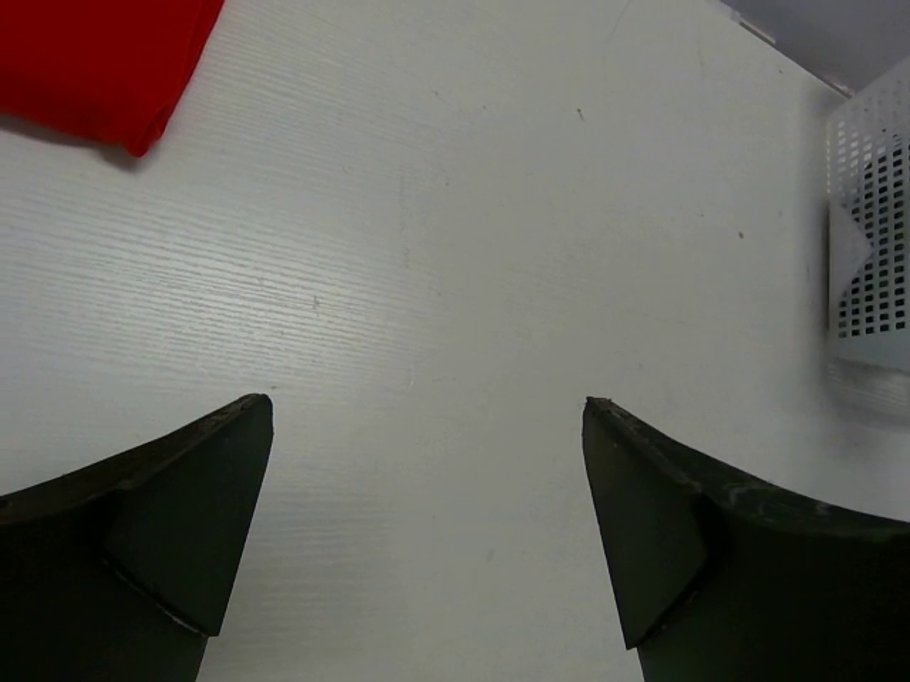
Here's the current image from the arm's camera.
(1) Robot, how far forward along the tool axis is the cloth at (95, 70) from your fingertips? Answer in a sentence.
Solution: The fingertips would draw even with the cloth at (95, 70) after a forward move of 0.161m.
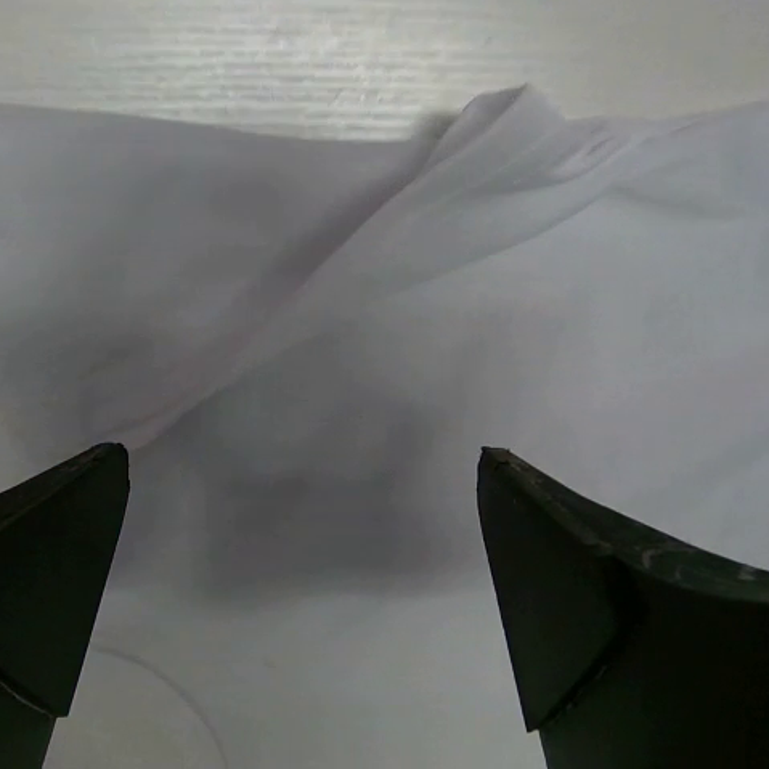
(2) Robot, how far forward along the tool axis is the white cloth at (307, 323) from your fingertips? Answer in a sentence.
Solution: The fingertips would draw even with the white cloth at (307, 323) after a forward move of 0.044m.
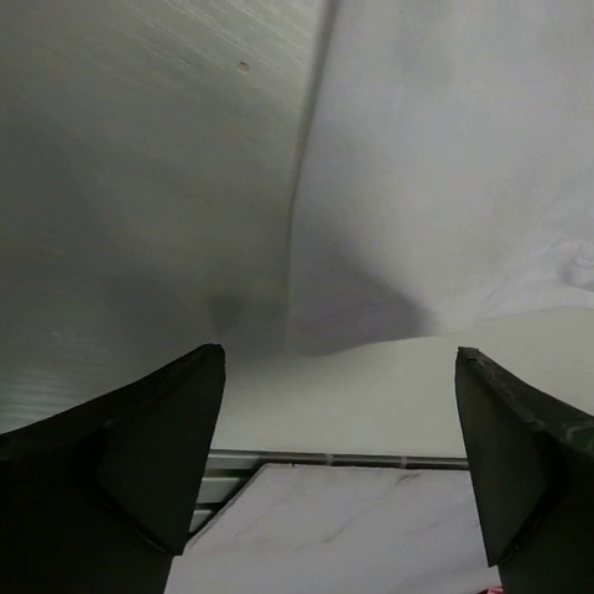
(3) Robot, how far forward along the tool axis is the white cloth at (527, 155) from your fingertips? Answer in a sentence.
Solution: The fingertips would draw even with the white cloth at (527, 155) after a forward move of 0.042m.
